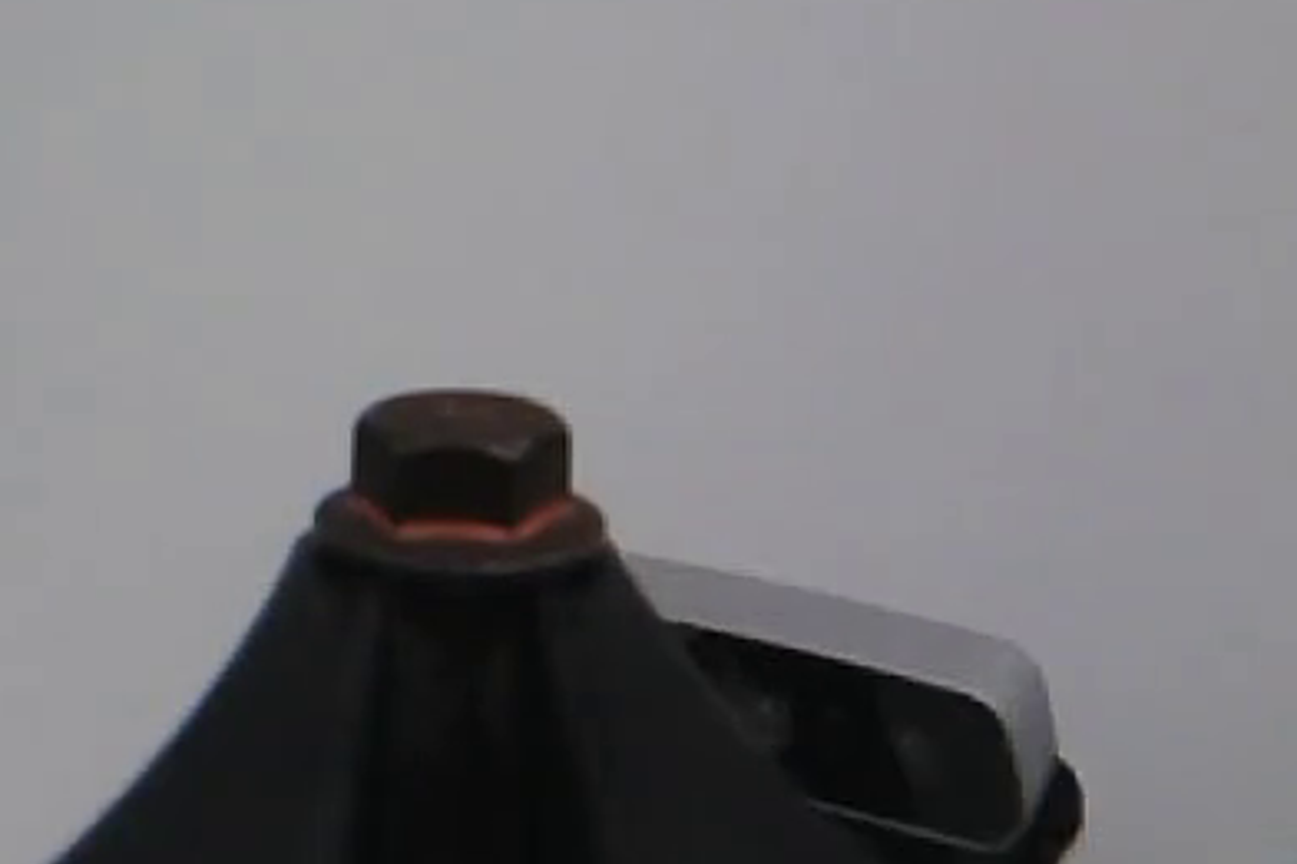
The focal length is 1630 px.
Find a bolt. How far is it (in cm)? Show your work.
Position in the image: (438, 451)
Edges: (355, 458), (567, 458)
Size in the image = 567 − 355 = 212 px
True size ≈ 1.5 cm
Depth = focal length × true size ÷ size in the image = 1630 × 1.5 ÷ 212 = 11.5 cm
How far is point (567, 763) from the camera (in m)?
0.088
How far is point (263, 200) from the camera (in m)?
0.561
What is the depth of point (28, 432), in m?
0.588
